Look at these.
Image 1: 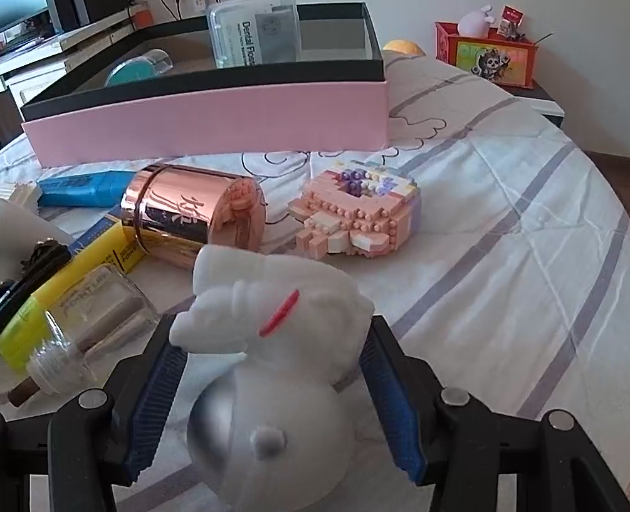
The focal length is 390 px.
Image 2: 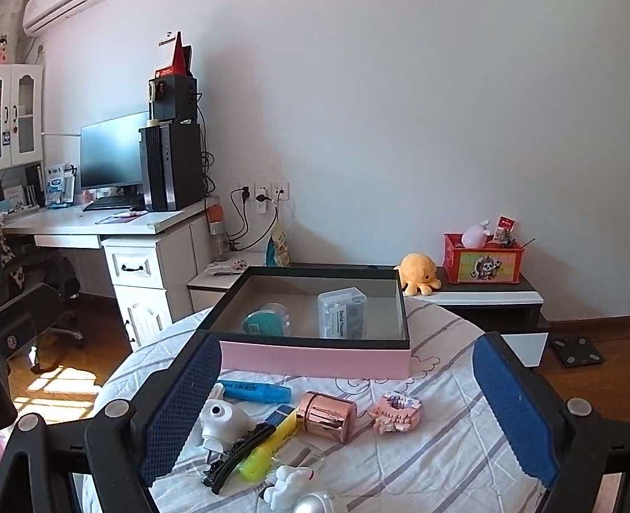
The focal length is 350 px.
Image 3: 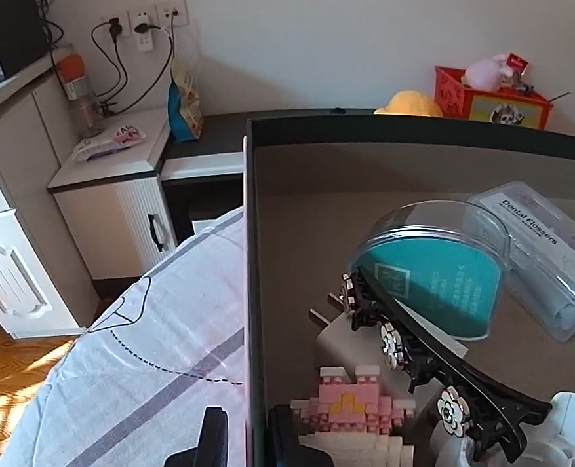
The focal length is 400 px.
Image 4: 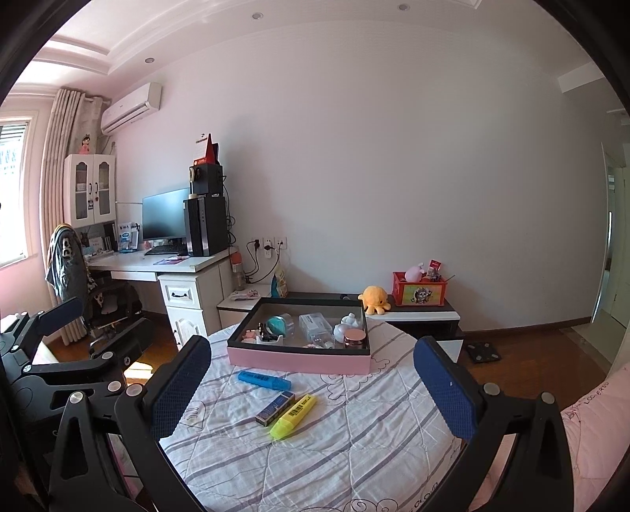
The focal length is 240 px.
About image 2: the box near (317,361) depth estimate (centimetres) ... 43.2
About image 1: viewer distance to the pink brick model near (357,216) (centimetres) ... 15.9
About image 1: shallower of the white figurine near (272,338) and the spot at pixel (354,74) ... white figurine near (272,338)
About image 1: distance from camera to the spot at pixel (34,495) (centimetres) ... 9.0
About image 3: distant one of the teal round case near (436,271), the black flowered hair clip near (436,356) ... teal round case
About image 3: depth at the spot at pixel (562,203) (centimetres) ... 26.8
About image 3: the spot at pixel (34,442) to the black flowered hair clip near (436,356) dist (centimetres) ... 16.7
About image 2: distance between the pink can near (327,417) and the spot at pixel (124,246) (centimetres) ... 122.1
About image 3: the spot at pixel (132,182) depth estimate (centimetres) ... 92.2
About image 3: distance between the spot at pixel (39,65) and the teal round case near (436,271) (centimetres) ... 111.1
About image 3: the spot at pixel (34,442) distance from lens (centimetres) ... 13.3
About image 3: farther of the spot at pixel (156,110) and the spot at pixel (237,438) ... spot at pixel (156,110)
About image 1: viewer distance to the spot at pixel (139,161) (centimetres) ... 25.3
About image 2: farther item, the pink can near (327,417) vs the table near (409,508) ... pink can
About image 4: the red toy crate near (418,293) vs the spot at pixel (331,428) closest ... spot at pixel (331,428)
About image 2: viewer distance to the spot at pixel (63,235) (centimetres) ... 130.5
